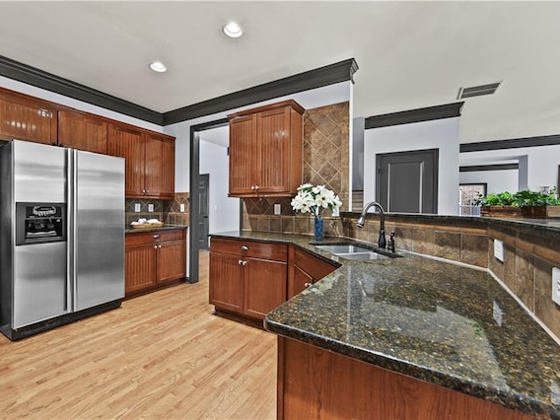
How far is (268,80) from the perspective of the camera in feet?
10.0

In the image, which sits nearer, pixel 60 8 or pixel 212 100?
pixel 60 8

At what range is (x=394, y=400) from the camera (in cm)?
64

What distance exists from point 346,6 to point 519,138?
5165 millimetres

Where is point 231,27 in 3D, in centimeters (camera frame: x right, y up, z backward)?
(-41, 153, -217)

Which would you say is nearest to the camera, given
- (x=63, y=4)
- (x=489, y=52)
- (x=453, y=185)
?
(x=63, y=4)

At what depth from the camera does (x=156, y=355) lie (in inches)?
83.0

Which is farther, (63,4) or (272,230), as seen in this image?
(272,230)

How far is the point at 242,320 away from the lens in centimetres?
275

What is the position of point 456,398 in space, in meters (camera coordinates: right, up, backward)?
(0.39, -0.41, -0.57)

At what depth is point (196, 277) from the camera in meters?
4.09

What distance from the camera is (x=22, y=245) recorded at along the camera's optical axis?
231 cm

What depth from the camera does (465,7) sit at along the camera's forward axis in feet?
6.25

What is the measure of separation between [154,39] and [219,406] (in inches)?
116

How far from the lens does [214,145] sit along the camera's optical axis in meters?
6.57

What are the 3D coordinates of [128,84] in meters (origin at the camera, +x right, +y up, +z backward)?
(-1.87, 1.55, -3.21)

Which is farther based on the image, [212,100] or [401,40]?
[212,100]

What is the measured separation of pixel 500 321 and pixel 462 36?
252 centimetres

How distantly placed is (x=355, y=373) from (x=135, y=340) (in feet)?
7.72

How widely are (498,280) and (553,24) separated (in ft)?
7.58

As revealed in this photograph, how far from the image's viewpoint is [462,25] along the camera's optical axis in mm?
2088

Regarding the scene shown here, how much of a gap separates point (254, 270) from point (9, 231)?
7.24ft

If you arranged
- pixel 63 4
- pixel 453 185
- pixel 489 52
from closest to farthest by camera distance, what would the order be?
pixel 63 4, pixel 489 52, pixel 453 185
